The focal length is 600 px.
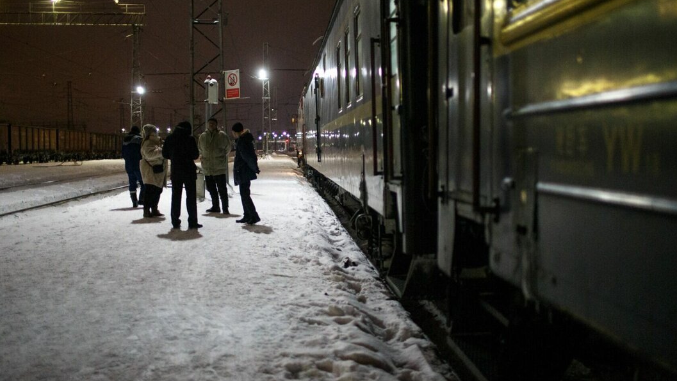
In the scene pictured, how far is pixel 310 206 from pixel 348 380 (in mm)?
10787

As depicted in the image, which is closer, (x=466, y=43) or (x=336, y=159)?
(x=466, y=43)

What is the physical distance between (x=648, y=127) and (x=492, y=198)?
50.5 inches

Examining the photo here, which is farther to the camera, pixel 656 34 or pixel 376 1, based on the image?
pixel 376 1

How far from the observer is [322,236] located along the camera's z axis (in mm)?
9649

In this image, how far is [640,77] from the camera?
1.82 meters

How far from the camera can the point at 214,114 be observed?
17508mm

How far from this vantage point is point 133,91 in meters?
38.4

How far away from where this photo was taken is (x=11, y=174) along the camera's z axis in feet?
88.2

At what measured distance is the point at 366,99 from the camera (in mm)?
6676

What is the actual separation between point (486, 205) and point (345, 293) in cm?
303

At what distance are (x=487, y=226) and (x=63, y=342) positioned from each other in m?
3.11

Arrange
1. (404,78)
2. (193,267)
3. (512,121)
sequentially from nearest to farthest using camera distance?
(512,121) < (404,78) < (193,267)

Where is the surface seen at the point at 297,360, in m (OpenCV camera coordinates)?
(-0.27, 1.13, 3.98)

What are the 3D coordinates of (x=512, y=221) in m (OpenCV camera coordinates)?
(0.81, 0.14, 2.77)

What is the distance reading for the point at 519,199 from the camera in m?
2.71

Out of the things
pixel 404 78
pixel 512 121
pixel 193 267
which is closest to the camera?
pixel 512 121

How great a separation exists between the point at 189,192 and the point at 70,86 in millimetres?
64518

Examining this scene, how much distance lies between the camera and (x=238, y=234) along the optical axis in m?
9.49

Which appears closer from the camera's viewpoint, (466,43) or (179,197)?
(466,43)

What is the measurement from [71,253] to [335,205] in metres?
9.15

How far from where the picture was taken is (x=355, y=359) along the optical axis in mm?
4070

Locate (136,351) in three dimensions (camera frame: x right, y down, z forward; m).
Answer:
(-1.38, 1.10, 4.11)
